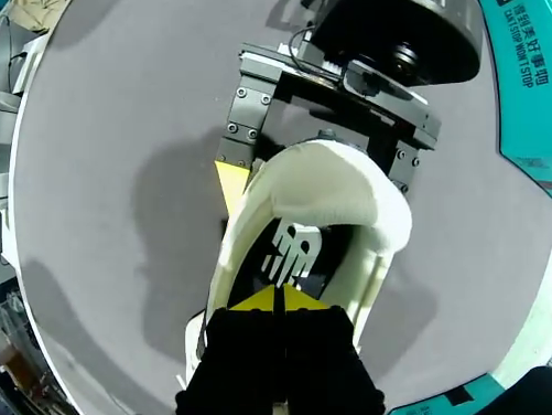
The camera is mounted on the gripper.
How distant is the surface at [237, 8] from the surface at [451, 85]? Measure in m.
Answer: 0.227 m
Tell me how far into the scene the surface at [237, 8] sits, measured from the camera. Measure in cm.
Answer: 15.3 cm
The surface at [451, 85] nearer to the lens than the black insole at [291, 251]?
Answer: no
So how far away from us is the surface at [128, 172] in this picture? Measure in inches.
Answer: 6.7 in
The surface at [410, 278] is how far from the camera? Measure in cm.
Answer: 19.3 cm
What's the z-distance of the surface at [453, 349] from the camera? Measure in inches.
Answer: 8.5 in
